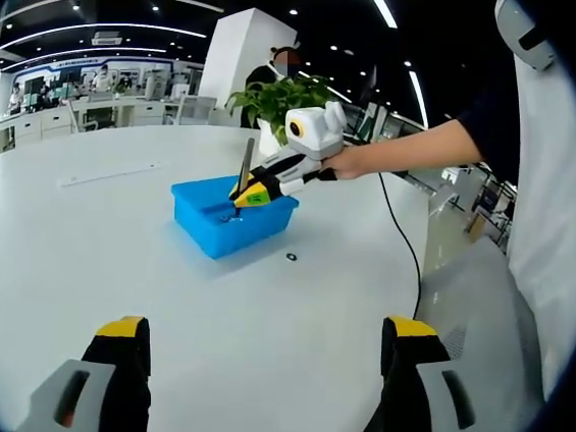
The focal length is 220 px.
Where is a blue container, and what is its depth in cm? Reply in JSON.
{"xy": [224, 237], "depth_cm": 25.3}
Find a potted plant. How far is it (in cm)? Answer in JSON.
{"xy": [267, 103], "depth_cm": 62.9}
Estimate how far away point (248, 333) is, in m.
0.187
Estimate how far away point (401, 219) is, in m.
0.586
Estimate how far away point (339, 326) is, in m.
0.215
